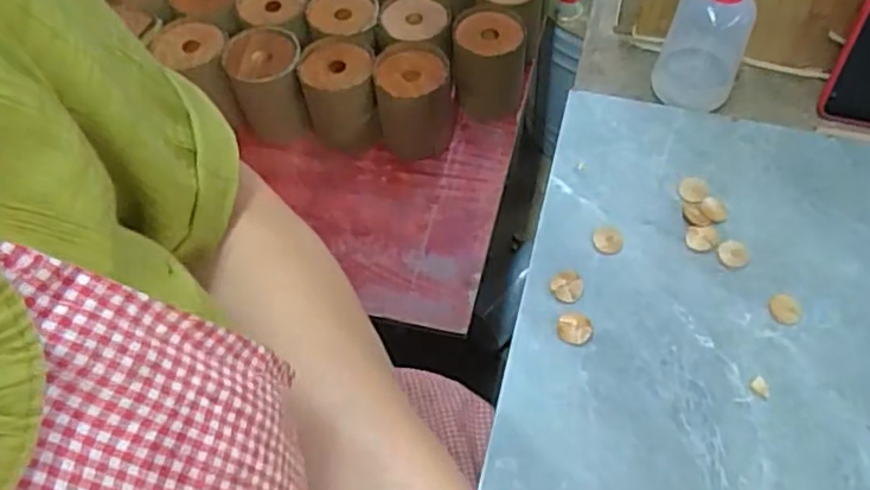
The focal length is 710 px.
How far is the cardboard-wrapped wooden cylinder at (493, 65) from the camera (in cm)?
86.5
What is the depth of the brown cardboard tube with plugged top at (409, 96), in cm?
82.8
